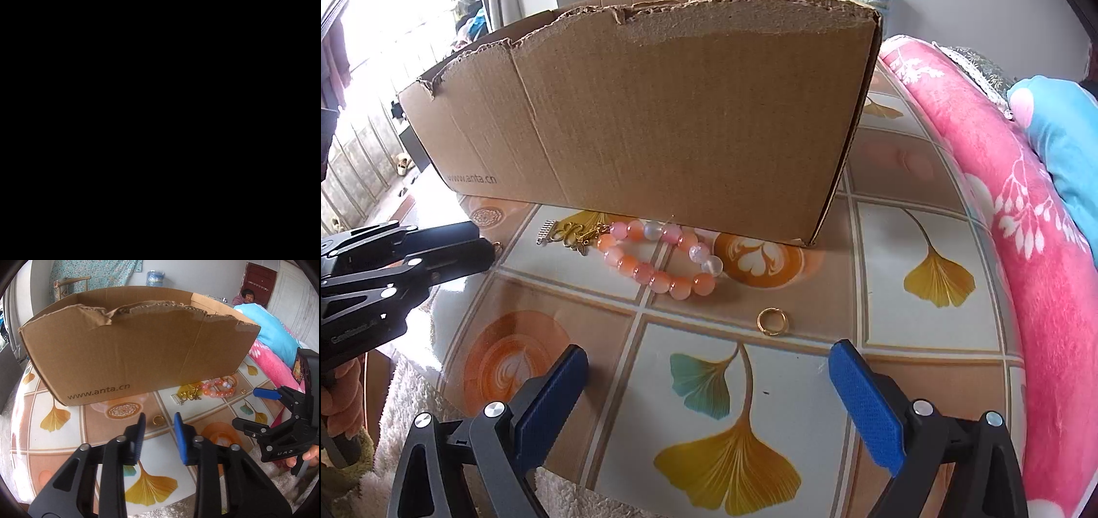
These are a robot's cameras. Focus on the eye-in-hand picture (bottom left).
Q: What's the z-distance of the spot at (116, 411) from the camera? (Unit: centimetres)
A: 13.6 centimetres
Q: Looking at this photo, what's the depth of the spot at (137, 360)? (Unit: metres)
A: 0.112 metres
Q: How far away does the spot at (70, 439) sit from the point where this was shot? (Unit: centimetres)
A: 10.0 centimetres
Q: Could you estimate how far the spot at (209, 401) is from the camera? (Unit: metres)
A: 0.165 metres
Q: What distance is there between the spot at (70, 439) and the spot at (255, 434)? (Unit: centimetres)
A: 21.1 centimetres
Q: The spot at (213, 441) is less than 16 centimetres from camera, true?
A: yes
